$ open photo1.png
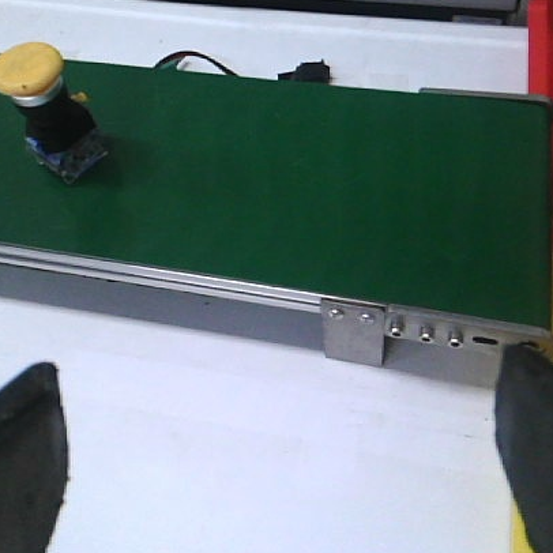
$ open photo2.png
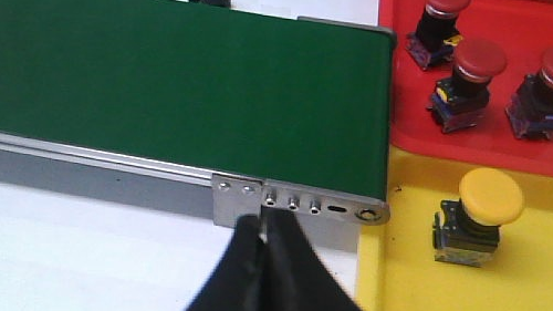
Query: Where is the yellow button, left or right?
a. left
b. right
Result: b. right
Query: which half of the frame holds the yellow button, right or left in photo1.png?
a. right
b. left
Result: b. left
